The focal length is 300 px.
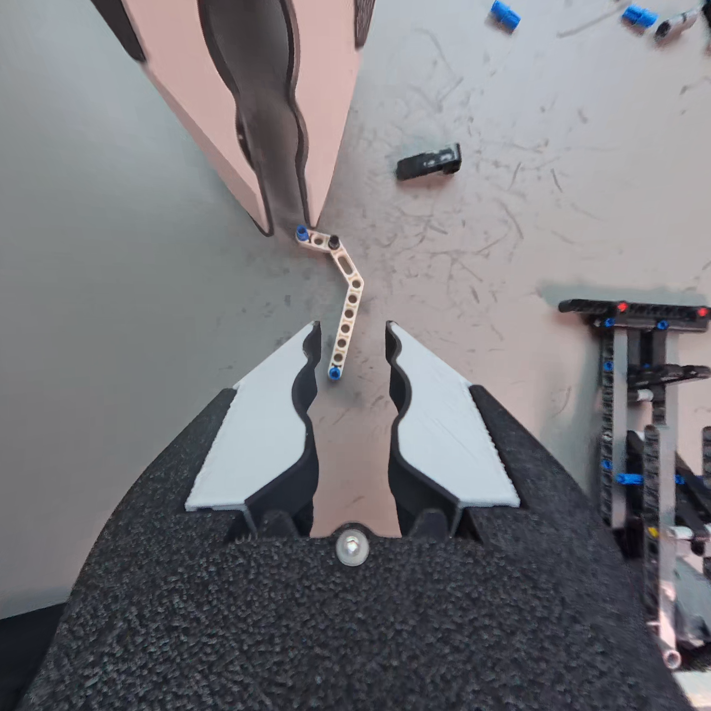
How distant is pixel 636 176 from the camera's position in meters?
0.169

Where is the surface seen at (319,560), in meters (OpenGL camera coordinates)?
(-0.006, -0.034, -0.050)

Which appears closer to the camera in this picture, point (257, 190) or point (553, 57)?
point (257, 190)

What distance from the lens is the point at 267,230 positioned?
0.141 metres

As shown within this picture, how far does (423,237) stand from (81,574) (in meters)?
0.173

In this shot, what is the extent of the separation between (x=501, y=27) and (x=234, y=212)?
16.9 centimetres

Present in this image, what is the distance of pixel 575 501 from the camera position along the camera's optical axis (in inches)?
2.49

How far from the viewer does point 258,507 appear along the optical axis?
6.3 cm

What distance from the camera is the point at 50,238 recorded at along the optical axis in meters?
0.147

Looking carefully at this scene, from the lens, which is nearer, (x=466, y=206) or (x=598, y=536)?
(x=598, y=536)

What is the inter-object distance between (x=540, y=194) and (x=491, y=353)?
9.2 centimetres

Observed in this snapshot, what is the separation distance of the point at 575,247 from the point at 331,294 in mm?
142

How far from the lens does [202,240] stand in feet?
0.503

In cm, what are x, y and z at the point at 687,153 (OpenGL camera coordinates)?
(18.9, 11.5, -17.0)

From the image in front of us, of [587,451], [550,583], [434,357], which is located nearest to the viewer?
[550,583]

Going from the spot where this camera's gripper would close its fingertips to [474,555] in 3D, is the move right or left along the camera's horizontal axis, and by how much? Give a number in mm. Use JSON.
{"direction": "right", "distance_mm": 20}

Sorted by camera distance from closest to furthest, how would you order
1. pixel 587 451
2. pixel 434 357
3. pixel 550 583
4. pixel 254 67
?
pixel 550 583 < pixel 434 357 < pixel 254 67 < pixel 587 451

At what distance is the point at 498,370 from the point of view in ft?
0.573

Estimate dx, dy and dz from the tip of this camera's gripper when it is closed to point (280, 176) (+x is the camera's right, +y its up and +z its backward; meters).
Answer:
(-0.038, 0.078, -0.001)

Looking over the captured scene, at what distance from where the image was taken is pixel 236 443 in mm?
75

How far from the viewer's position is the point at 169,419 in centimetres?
16.1

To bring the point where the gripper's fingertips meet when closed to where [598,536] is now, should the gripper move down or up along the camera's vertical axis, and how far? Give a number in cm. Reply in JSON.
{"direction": "down", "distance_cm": 4.9}

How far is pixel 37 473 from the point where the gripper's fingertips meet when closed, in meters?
0.184

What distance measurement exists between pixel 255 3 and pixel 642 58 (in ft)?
0.676

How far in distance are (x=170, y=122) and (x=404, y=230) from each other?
5.01 inches

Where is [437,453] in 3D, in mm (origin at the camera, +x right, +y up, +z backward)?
(20, -24, -73)

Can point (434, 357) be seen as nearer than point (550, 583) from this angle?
No
